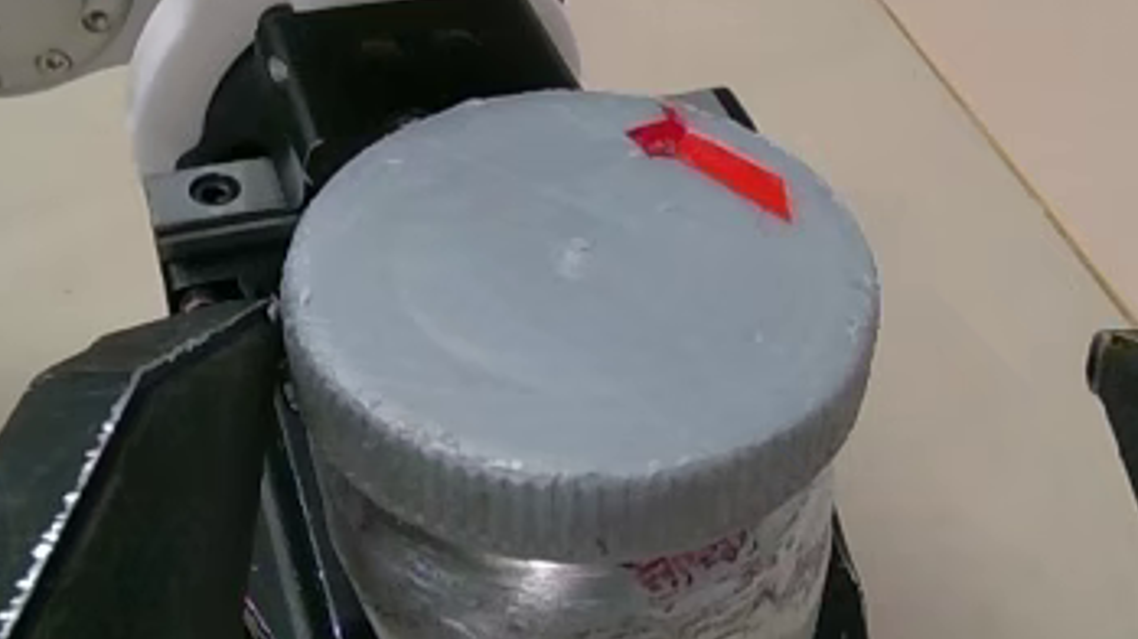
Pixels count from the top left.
Q: the grey ribbed lid how wide
A: Somewhere near 44mm.
